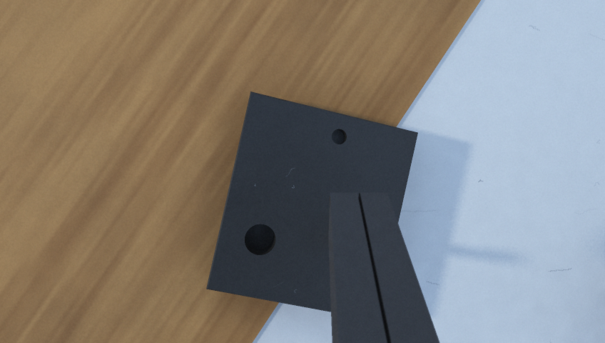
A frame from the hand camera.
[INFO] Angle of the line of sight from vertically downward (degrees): 8
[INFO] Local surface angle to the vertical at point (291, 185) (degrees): 90
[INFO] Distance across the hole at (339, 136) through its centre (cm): 0.6
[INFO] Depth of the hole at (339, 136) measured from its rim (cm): 0.4
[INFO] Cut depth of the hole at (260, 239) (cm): 1.2
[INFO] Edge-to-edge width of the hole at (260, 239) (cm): 1.1
